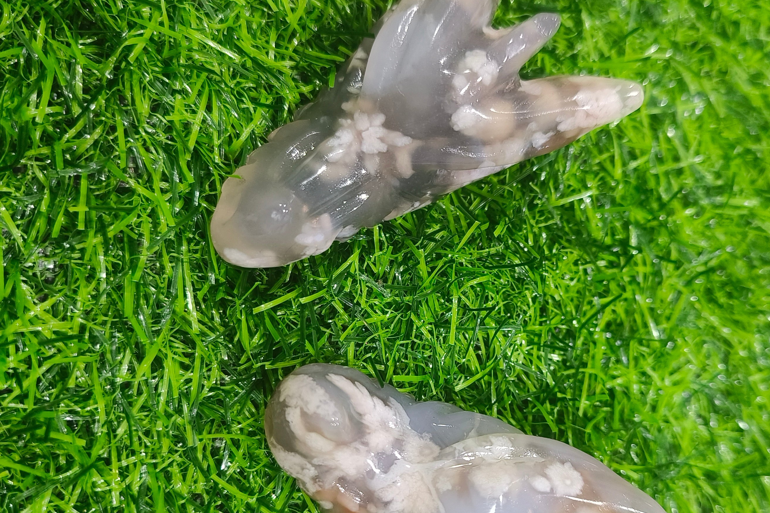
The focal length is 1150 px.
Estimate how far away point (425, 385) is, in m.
0.23
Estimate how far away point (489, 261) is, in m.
0.23
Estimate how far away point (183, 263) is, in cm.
20.9
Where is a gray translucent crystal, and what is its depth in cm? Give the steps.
Position in the image: (416, 112)
Endpoints: (222, 253), (557, 15)
Size in the image = √((557 − 222)² + (253 − 15)²) = 411 px
Actual size ≈ 7.2 cm
Distance = focal length × actual size / size in the image = 1150 × 7.2 / 411 = 20.1 cm
